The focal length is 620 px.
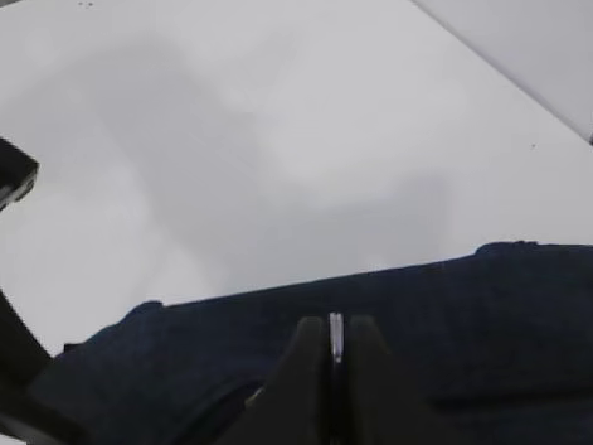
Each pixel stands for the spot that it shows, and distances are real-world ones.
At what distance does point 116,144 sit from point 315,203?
190 mm

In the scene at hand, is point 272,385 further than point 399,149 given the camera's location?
No

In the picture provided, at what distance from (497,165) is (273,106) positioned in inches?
8.01

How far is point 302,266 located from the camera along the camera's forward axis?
0.439 m

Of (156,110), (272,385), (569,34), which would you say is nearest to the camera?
(272,385)

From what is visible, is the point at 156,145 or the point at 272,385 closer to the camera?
the point at 272,385

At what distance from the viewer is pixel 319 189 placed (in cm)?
48.5

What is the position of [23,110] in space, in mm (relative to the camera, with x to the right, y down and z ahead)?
(-249, -102, 591)

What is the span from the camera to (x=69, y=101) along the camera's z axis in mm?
593

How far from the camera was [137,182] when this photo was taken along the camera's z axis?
51.4 centimetres

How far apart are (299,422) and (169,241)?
1.311 ft

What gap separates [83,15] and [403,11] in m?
0.340

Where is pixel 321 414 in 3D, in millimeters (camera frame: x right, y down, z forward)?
(4, 28, 90)

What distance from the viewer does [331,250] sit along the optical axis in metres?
0.446

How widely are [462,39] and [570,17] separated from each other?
0.483 feet

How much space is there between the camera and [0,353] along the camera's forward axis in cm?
20.8

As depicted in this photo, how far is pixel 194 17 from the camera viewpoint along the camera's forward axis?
2.166ft

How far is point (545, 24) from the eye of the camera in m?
0.444

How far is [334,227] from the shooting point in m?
0.458

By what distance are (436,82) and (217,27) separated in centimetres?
23.9

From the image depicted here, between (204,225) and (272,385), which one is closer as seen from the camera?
(272,385)

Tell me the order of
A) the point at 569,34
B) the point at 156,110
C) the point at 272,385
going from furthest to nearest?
the point at 156,110 > the point at 569,34 > the point at 272,385

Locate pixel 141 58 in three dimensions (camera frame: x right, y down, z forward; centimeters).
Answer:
(-15.1, -16.1, 62.5)
